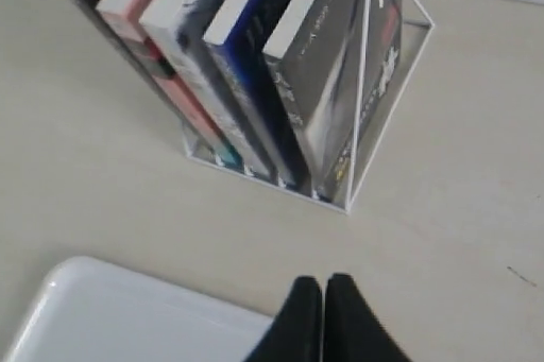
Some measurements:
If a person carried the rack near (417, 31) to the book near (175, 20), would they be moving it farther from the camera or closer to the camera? Closer
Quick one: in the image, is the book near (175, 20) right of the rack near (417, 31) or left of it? Left
